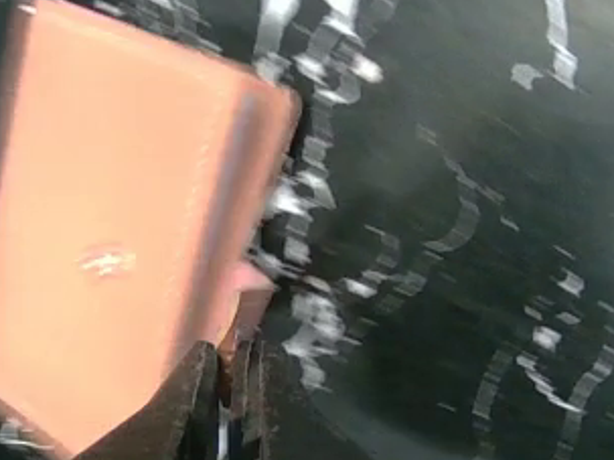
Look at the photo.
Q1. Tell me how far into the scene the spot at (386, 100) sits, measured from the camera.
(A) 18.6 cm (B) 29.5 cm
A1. (A)

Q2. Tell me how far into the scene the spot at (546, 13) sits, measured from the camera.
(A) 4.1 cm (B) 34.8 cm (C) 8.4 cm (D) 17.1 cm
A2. (D)

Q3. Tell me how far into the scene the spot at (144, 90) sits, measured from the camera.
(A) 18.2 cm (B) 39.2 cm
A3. (A)

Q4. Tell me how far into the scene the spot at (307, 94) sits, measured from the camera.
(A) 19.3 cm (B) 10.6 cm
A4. (A)

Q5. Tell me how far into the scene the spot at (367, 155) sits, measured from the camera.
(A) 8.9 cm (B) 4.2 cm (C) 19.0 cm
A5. (C)

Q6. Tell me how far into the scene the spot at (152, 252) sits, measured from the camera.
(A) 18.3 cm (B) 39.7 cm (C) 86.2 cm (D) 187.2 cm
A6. (A)

